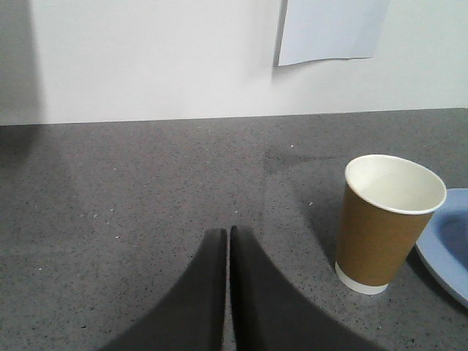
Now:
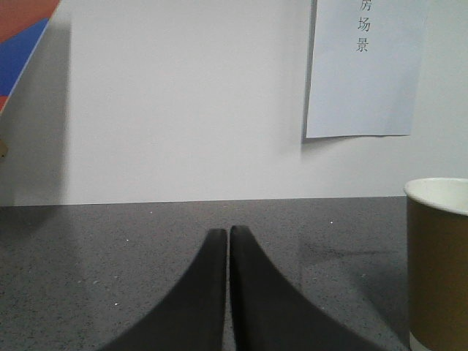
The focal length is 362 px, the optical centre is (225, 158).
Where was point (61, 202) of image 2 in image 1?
[42, 121]
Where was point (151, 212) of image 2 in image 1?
[131, 135]
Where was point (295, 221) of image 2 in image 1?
[261, 146]
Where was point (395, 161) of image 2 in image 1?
[355, 82]
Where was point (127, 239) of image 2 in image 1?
[114, 168]
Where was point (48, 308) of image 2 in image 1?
[62, 242]
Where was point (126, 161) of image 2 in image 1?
[102, 82]
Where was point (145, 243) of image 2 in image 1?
[131, 172]
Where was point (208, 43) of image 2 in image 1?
out of view
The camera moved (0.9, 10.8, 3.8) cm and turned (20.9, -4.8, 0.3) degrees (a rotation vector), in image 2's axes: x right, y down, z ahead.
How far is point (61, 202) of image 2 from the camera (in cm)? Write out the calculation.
Match in image 1: (42, 121)
Lens distortion: small
Without the rotation = (42, 121) rotated by (-20.9, 4.8, -0.3) degrees = (74, 255)
Disparity in y = 255 - 202 = 53 px
Pixels from centre = 255 - 158 = 97 px
Depth = (focal length * move down - pixels from centre * move ahead) / disparity = (362 * 10.8 - 97 * 3.8) / 53 = (3909.6 - 368.6) / 53 = 3541 / 53 = 66.8 cm
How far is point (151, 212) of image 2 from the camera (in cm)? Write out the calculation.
Match in image 1: (131, 135)
Lens distortion: small
Without the rotation = (131, 135) rotated by (-20.9, 4.8, -0.3) degrees = (160, 270)
Disparity in y = 270 - 212 = 58 px
Pixels from centre = 270 - 158 = 112 px
Depth = (focal length * move down - pixels from centre * move ahead) / disparity = (362 * 10.8 - 112 * 3.8) / 58 = (3909.6 - 425.6) / 58 = 3484 / 58 = 60.1 cm
